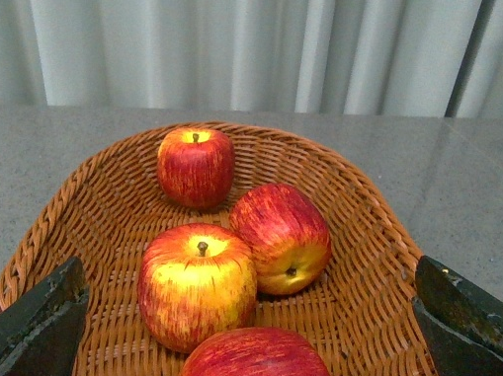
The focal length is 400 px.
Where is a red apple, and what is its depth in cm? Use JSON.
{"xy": [260, 368], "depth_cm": 15.6}
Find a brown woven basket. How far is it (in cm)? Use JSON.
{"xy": [111, 208], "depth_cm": 33.3}
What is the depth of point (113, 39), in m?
0.613
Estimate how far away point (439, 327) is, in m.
0.086
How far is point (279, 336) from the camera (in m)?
0.174
